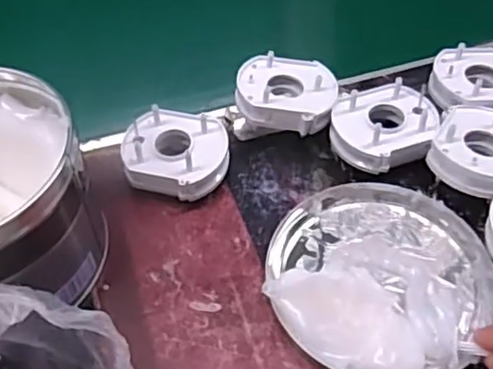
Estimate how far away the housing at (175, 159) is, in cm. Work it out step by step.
Endpoints: (120, 153), (229, 153)
Actual span ≈ 7.4 cm
Span in pixels = 229 - 120 = 109 px
Focal length ≈ 630 px
Depth = focal length × actual span / span in pixels = 630 × 7.4 / 109 = 42.8 cm
